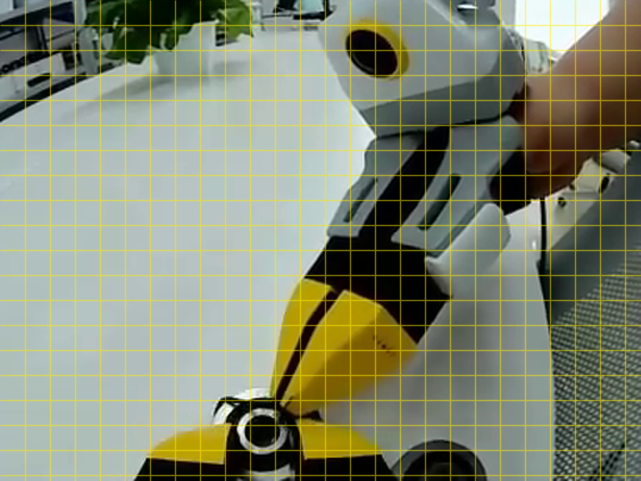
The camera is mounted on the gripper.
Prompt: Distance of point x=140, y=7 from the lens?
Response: 519 millimetres

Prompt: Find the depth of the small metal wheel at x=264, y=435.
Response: 116 millimetres

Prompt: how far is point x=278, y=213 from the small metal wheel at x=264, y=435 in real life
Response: 173 millimetres

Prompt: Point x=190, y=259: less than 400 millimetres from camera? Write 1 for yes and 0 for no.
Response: 1

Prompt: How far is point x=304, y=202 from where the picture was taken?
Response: 272 millimetres

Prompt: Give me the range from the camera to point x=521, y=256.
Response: 234 millimetres

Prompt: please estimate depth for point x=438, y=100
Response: 126 millimetres

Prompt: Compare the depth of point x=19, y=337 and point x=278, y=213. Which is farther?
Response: Point x=278, y=213

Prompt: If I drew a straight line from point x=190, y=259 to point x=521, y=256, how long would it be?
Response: 238 millimetres

